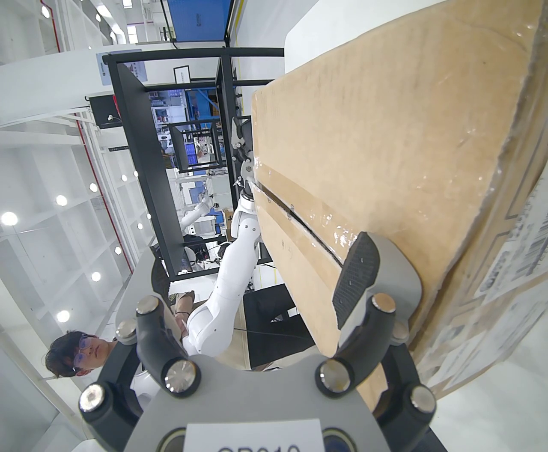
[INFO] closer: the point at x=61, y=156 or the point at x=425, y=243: The point at x=425, y=243
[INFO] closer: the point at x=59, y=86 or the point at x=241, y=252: The point at x=241, y=252
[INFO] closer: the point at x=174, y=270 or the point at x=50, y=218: The point at x=174, y=270
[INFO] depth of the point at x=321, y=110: 139 mm
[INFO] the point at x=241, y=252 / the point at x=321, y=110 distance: 394 mm
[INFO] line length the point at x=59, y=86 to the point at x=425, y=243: 4625 mm
